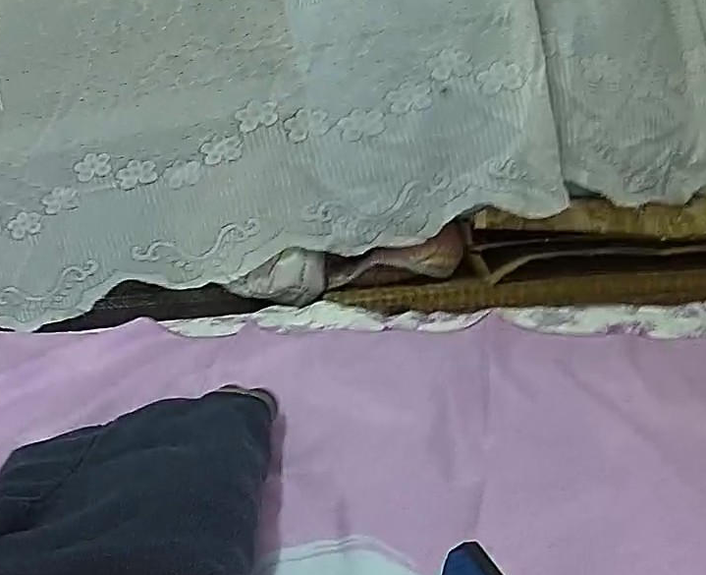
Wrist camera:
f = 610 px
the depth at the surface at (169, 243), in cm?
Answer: 72.0 centimeters
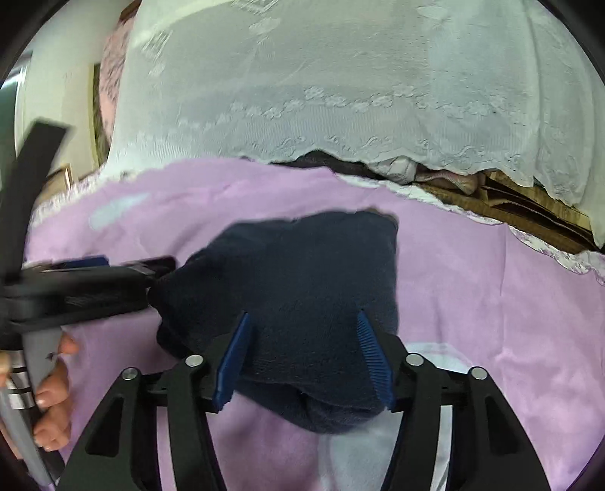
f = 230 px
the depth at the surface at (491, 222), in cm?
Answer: 31.5 centimeters
